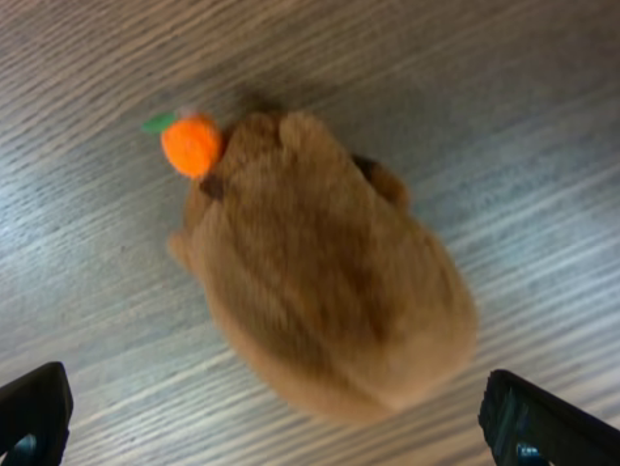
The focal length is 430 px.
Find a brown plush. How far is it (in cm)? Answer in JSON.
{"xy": [338, 297], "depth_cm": 13.3}
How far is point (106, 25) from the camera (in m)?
0.17
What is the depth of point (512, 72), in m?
0.17
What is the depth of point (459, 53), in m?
0.17
